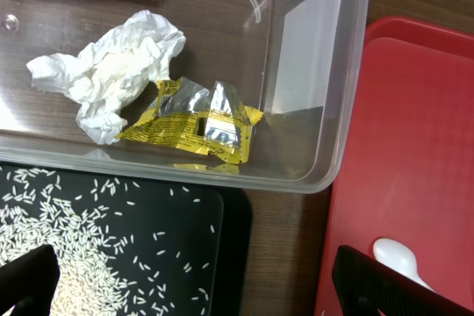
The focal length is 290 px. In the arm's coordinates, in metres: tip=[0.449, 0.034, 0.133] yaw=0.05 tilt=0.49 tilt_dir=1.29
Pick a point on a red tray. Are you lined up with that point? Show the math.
Red tray: pixel (405, 192)
Spot straight below the gripper: (167, 201)
Error right in the picture ≈ 0.234 m
Error up in the picture ≈ 0.004 m
Picture right, in the arm's axes = (cos(yaw), sin(yaw)) = (cos(0.05), sin(0.05)) = (0.999, 0.050)
Picture up, in the arm's axes = (-sin(yaw), cos(yaw)) = (-0.050, 0.999)
Move = error right · picture right + error up · picture up = 0.234 · (0.999, 0.050) + 0.004 · (-0.050, 0.999) = (0.234, 0.016) m
Goal = tip + move = (0.449, 0.034) + (0.234, 0.016) = (0.683, 0.050) m
Distance to move = √(0.234² + 0.016²) = 0.235 m
Lined up (within 0.02 m)? 0.235 ≥ 0.02, so no
